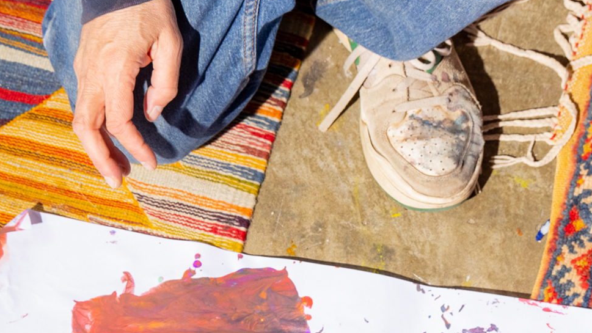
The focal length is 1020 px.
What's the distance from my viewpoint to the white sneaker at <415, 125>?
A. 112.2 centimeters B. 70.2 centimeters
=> A
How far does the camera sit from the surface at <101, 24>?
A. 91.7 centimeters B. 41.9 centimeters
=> A
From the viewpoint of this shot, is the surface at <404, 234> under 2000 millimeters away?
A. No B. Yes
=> B
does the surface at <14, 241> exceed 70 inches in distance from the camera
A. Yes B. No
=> B
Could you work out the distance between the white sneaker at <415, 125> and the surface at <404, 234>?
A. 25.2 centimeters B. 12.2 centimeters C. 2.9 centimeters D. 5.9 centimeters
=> B
